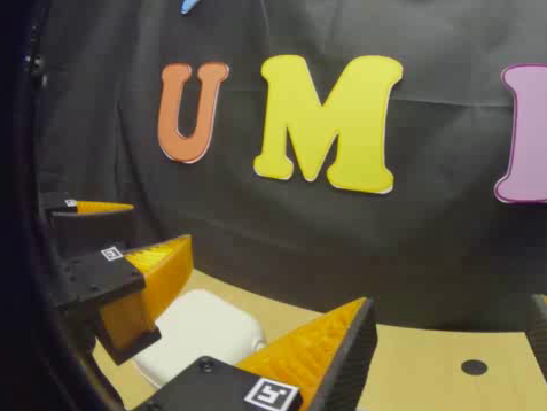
(1) Does the spot at x=228, y=292 lie farther from the camera than the spot at x=284, y=172? Return a boolean.
Solution: True
(2) How much further away from here is the spot at x=236, y=210 than the spot at x=432, y=99? Use a full sentence.
Solution: With the spot at x=432, y=99 set to zero depth, the spot at x=236, y=210 sits at 0.339 m.
(3) How far is the spot at x=413, y=379 from where the picture was taken? Use a full sentence.
Solution: In this image, the depth of the spot at x=413, y=379 is roughly 0.659 m.
(4) the depth at the spot at x=254, y=291? Use a full sentence.
Solution: The photo places the spot at x=254, y=291 at a depth of 1.070 m.
(5) Looking at this photo, what's the depth of the spot at x=474, y=370? Use a full sentence.
Solution: From the look of it, the spot at x=474, y=370 is 0.649 m from the camera.
